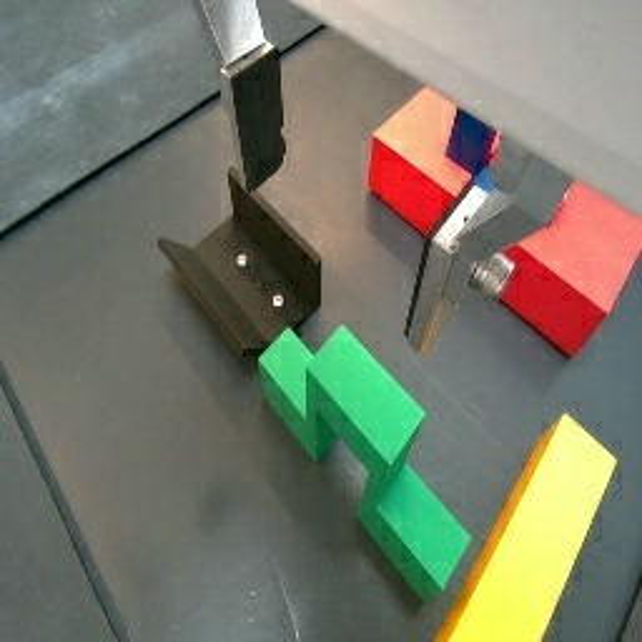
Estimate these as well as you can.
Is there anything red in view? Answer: Yes, at the upper right.
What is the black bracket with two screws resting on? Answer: It is resting on the dark grey table surface.
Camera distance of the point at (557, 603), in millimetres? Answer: 258 millimeters
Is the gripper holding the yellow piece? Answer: No, the yellow piece is lying on the table, away from the gripper's fingers.
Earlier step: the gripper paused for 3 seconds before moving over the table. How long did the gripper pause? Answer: The gripper paused for 3 seconds.
